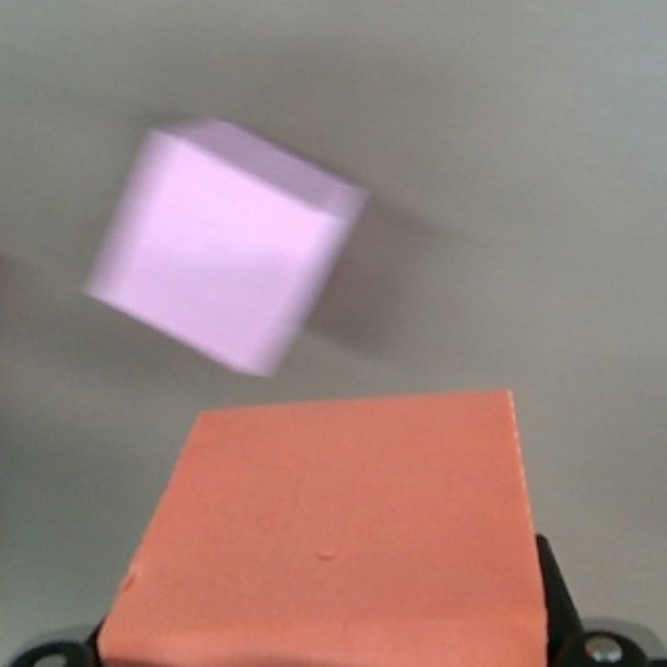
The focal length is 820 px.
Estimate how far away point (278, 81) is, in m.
0.311
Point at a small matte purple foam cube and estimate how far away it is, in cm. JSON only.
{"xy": [228, 232], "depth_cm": 26.6}
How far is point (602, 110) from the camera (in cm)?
30.3
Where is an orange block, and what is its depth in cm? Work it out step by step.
Location: (331, 600)
Edges: (116, 603), (538, 579)
Size in the image = sqrt((538 - 116)**2 + (603 - 579)**2) = 423 px
True size ~ 6.0 cm
Distance = focal length * true size / size in the image = 820 * 6.0 / 423 = 11.6 cm
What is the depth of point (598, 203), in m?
0.312
